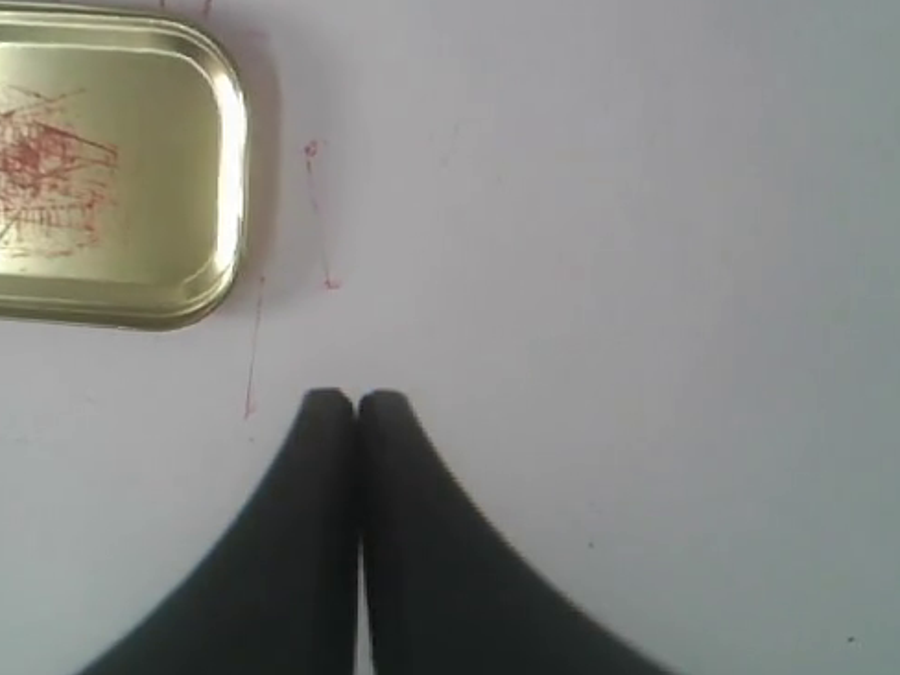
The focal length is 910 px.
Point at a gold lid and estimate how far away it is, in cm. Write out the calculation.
Position in the image: (17, 157)
Opposite edges: (0, 313), (18, 2)
Apparent span = sqrt((18 - 0)^2 + (313 - 2)^2) = 312 px
Physical span ≈ 8.9 cm
Distance = focal length * physical span / apparent span = 910 * 8.9 / 312 = 26.0 cm
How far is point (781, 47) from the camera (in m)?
0.24
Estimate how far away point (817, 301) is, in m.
0.24
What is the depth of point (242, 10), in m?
0.25
